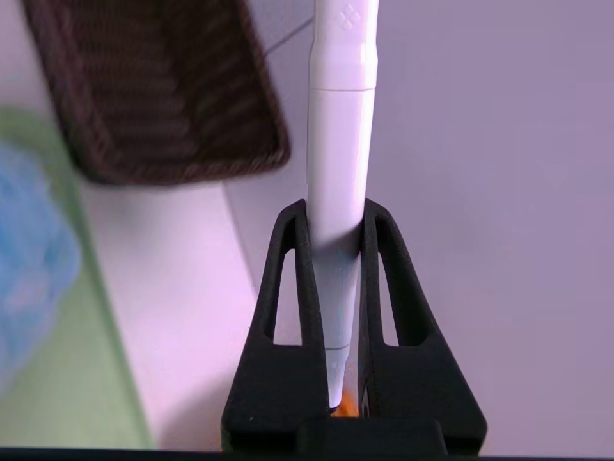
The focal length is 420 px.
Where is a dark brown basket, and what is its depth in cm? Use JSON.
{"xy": [169, 114], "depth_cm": 41.6}
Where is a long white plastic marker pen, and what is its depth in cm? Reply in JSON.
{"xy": [345, 53], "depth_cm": 9.3}
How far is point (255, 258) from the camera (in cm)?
45.5
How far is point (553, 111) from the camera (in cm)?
27.3
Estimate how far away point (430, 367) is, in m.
0.075
